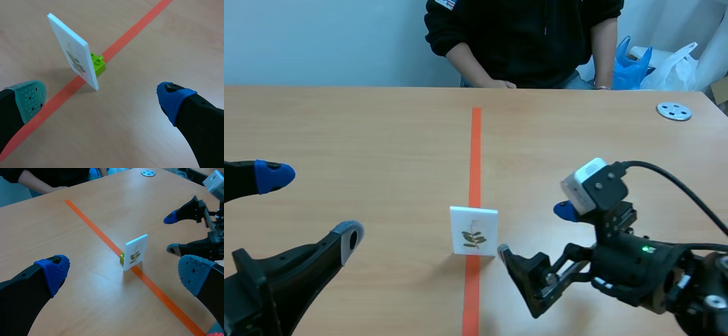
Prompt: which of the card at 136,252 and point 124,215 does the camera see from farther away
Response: point 124,215

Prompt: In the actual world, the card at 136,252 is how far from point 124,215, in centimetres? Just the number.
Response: 20.6

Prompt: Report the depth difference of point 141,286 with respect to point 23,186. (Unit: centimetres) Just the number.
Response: -45.8

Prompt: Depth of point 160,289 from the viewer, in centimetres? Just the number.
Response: 31.8

